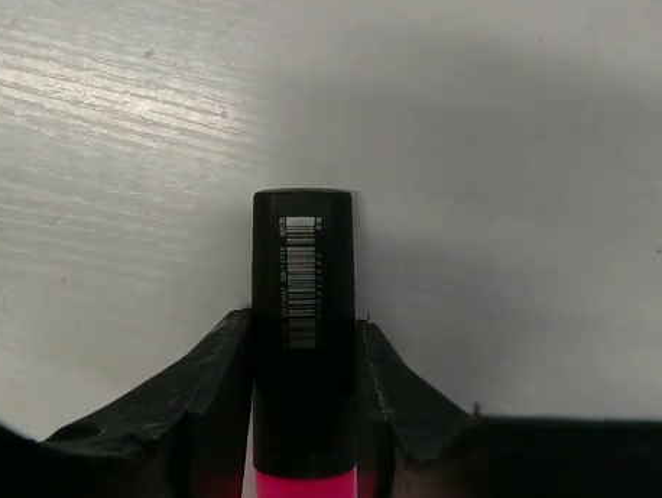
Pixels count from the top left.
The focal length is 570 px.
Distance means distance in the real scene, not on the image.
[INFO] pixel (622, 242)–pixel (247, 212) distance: 10.0 cm
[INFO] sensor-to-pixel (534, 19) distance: 14.0 cm
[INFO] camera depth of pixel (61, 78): 13.6 cm
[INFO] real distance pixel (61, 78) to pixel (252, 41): 4.7 cm
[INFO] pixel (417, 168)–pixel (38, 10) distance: 9.8 cm
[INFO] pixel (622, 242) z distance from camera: 15.3 cm
